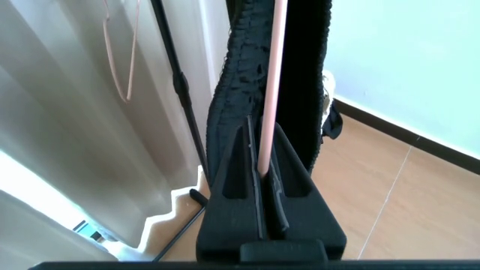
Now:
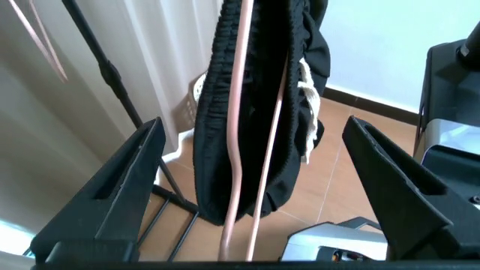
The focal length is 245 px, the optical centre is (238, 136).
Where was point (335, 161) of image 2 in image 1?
[384, 202]
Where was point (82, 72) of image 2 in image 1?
[153, 77]
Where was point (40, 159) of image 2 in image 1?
[104, 149]
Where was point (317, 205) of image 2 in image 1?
[357, 246]
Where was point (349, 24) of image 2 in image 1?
[421, 58]
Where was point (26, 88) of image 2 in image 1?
[107, 86]
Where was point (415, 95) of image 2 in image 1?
out of view
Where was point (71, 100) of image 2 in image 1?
[139, 100]
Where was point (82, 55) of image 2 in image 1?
[156, 62]
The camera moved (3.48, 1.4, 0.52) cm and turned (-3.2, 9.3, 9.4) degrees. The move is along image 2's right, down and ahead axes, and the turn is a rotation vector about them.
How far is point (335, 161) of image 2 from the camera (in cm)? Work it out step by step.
Match in image 1: (384, 202)
Lens distortion: small
Corrected for the turn = (384, 202) rotated by (3.2, -9.3, -9.4) degrees = (340, 164)
Parallax in x = 340 - 335 = 5 px, too small to triangulate
Depth by eye: about 133.2 cm
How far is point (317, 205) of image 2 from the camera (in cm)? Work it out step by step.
Match in image 1: (357, 246)
Lens distortion: small
Corrected for the turn = (357, 246) rotated by (3.2, -9.3, -9.4) degrees = (323, 208)
Parallax in x = 323 - 317 = 6 px, too small to triangulate
Depth by eye: about 118.6 cm
